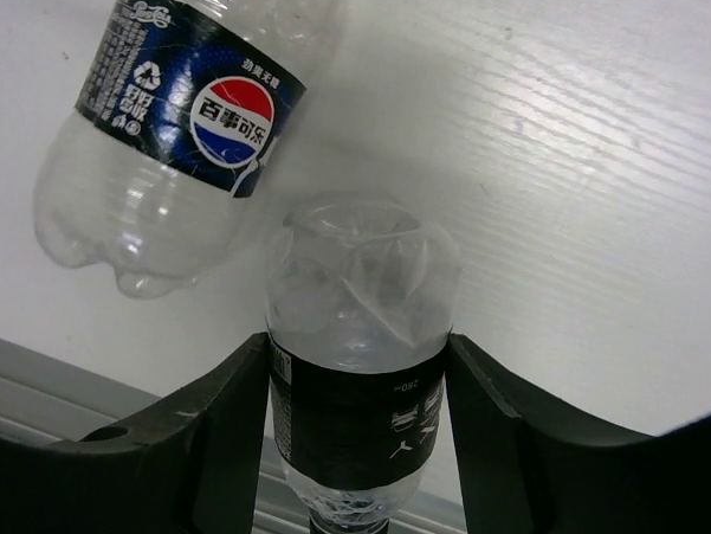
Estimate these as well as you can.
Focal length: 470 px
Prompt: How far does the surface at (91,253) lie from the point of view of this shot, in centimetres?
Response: 14.3 cm

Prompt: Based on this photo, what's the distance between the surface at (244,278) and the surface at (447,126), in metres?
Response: 0.104 m

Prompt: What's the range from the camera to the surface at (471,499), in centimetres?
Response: 11.0 cm

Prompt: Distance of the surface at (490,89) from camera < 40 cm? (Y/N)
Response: Y

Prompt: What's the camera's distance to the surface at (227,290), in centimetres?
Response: 20.4 cm

